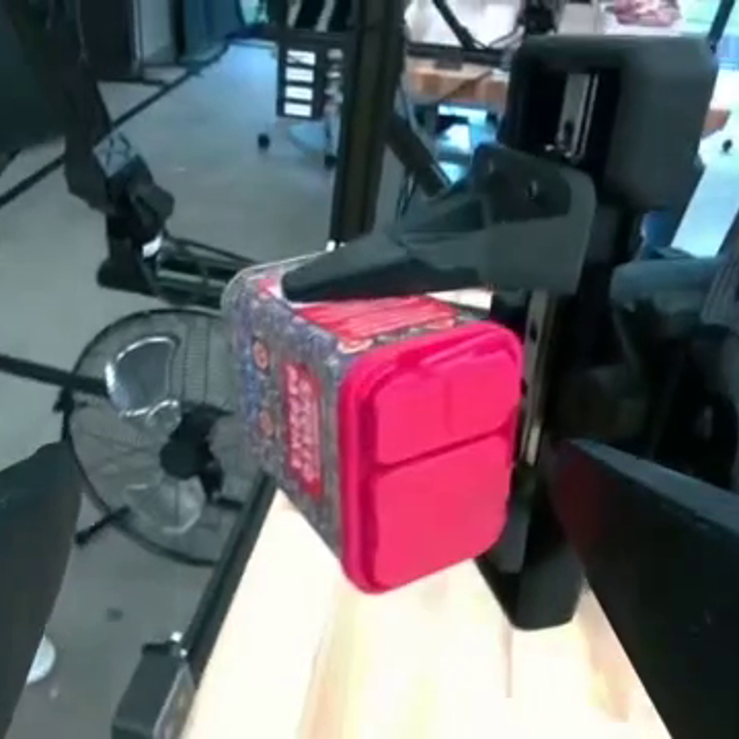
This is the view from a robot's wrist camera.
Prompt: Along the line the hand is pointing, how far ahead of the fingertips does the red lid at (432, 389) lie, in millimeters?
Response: about 41 mm

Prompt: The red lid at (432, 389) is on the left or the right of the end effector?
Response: right

